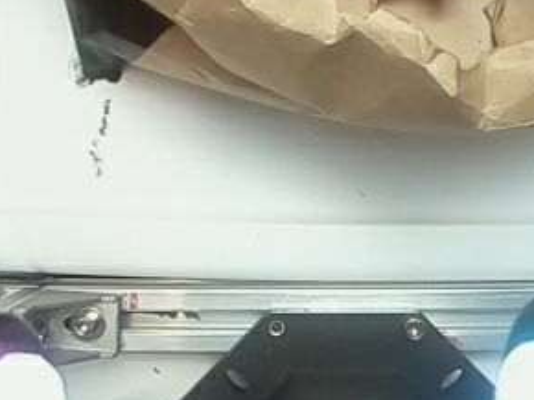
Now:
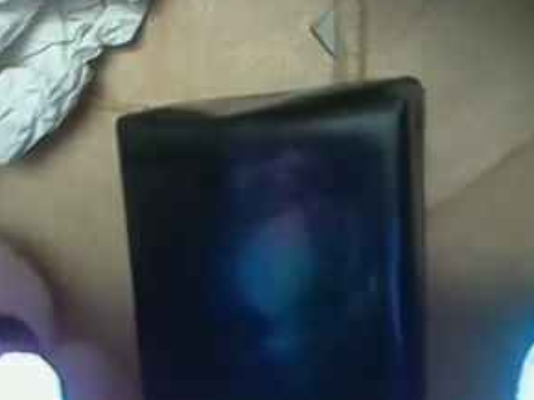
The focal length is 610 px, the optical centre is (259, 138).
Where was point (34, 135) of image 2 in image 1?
out of view
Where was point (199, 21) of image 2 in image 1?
out of view
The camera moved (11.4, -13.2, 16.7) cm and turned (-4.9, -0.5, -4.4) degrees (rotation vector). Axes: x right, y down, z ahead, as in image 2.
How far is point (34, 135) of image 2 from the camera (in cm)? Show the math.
In image 1: out of view, so can't triangulate
Depth ~ 9.7 cm
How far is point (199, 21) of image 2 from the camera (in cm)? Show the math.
In image 1: out of view, so can't triangulate
Depth ~ 10.1 cm
